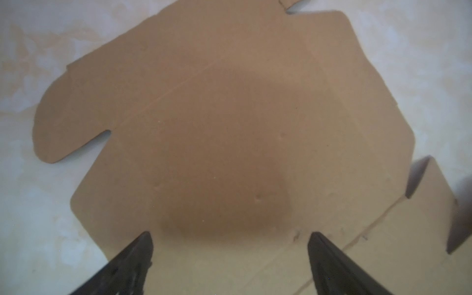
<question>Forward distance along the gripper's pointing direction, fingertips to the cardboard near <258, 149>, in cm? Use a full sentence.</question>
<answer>Moving straight along its axis, the tool tip reaches the level of the cardboard near <258, 149> after 4.6 cm.</answer>
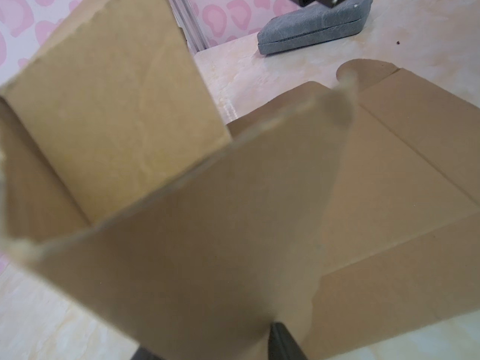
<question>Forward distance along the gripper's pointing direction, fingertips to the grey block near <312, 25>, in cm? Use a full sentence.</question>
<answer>Moving straight along its axis, the tool tip reaches the level of the grey block near <312, 25> after 36.6 cm.</answer>
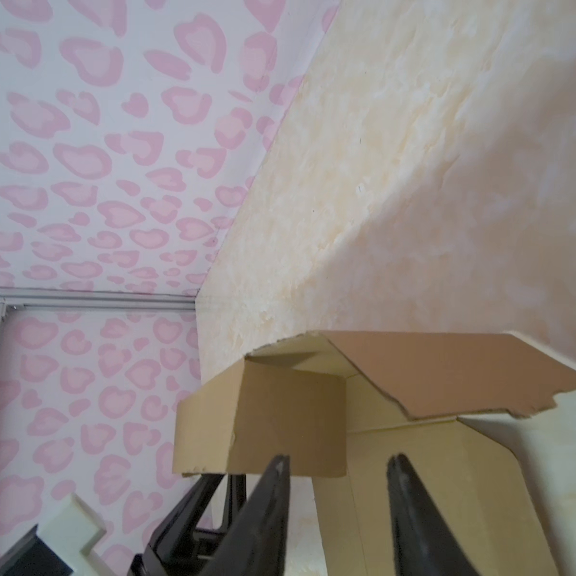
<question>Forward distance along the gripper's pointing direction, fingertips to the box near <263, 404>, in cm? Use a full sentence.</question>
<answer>Moving straight along its axis, the tool tip reaches the level of the box near <263, 404> after 5.9 cm.</answer>
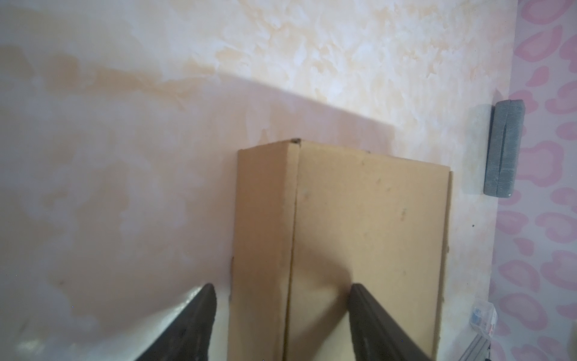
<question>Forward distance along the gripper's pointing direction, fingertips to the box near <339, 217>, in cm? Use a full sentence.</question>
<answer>Moving straight along its axis, the tool tip reaches the level of the box near <339, 217> after 1.0 cm.</answer>
